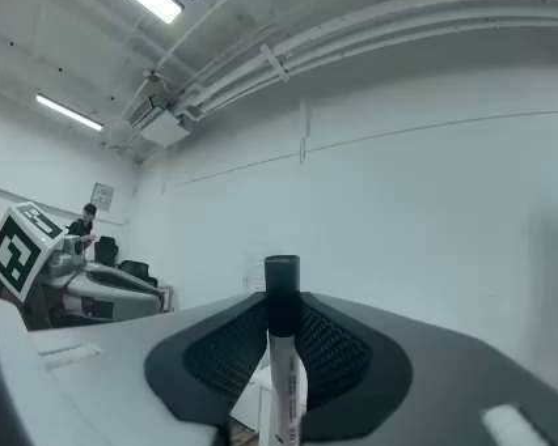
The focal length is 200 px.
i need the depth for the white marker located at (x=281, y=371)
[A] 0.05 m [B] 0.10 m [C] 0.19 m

B

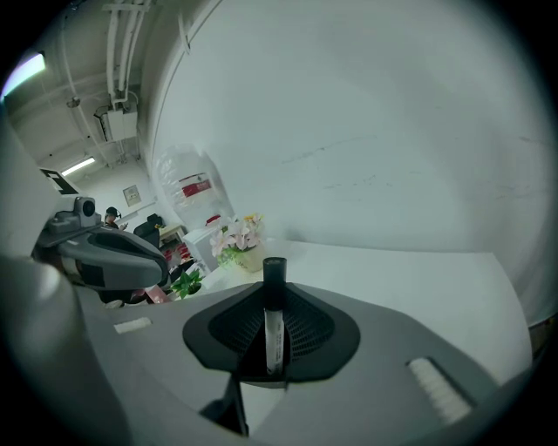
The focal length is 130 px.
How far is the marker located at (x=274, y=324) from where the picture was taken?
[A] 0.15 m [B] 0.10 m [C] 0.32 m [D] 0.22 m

B

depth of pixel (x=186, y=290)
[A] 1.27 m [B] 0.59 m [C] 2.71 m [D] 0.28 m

D

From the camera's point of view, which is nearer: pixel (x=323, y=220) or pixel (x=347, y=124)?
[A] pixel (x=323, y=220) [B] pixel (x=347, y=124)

B

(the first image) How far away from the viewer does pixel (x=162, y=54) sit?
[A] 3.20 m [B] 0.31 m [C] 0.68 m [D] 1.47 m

D

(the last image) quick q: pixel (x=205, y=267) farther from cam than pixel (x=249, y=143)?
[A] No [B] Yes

B

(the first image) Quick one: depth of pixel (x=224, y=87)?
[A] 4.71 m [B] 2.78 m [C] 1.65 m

C

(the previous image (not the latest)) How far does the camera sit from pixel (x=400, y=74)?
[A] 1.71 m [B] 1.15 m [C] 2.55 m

B

